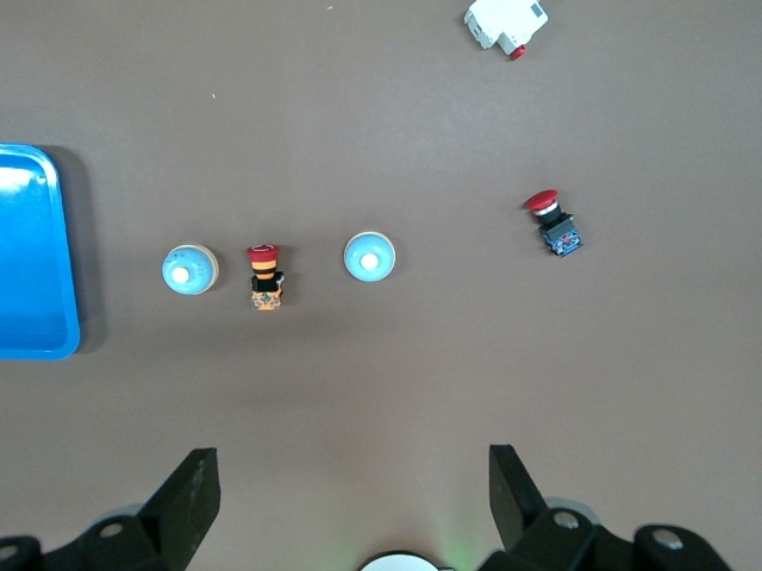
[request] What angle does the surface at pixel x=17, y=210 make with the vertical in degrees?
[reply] 89
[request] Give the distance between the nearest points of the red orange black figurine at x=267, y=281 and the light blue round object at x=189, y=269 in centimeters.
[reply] 4.1
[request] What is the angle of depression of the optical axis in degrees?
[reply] 76
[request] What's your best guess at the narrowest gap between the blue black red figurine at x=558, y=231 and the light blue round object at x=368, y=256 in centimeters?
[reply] 17.0
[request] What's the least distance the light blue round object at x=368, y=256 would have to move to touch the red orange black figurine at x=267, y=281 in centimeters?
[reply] 7.8
